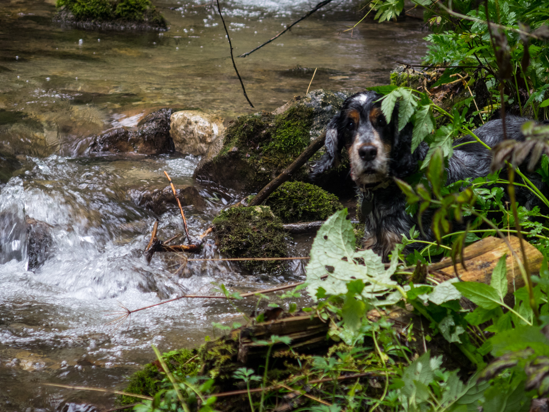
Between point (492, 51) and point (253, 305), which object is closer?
point (492, 51)

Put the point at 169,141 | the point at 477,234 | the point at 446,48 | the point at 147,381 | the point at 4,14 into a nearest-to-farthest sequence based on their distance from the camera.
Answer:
1. the point at 147,381
2. the point at 477,234
3. the point at 446,48
4. the point at 169,141
5. the point at 4,14

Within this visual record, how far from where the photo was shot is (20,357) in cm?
326

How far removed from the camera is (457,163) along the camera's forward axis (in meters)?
3.86

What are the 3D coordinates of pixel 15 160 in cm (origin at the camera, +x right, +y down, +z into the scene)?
(-418, -73, 730)

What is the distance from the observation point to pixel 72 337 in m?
3.60

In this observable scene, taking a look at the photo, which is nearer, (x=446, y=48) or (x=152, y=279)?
(x=446, y=48)

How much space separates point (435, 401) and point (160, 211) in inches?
198

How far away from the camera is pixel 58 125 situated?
8.54 m

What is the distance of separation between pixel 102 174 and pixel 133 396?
5491 millimetres

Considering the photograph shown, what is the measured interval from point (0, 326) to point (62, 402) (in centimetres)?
153

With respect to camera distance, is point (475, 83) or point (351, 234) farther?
point (475, 83)

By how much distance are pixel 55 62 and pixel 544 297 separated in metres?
12.7

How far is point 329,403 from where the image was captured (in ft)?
5.77

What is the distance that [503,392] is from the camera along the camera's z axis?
1.51 metres

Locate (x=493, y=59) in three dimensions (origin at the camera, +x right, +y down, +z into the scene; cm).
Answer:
(172, -115, 355)

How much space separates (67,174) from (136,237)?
2192 millimetres

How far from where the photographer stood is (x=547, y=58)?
144 inches

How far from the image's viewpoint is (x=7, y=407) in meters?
2.66

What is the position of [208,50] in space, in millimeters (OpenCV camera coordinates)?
(-1995, -4727, 13754)

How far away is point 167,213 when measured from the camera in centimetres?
612

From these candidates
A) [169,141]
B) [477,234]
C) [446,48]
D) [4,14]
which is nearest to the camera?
[477,234]

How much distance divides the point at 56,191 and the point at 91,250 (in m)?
1.32
